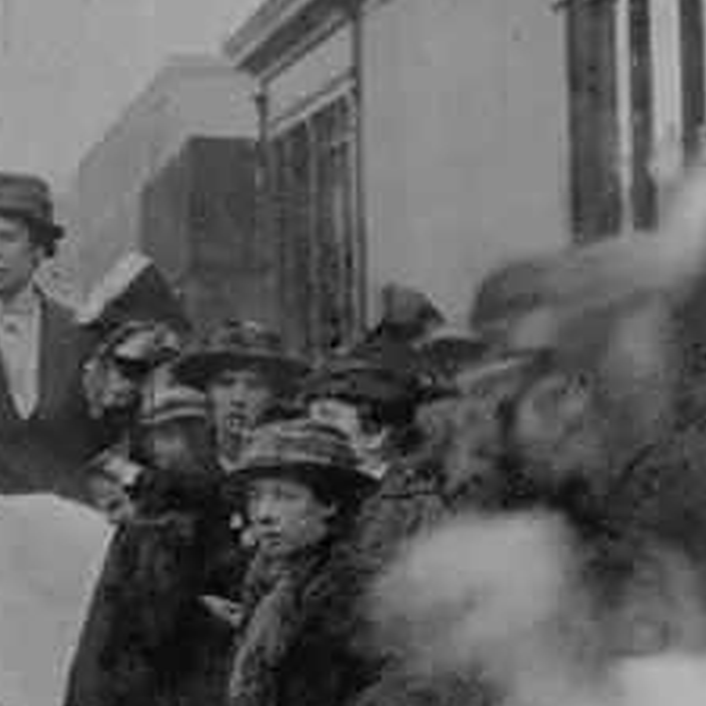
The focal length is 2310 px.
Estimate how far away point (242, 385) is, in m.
4.492
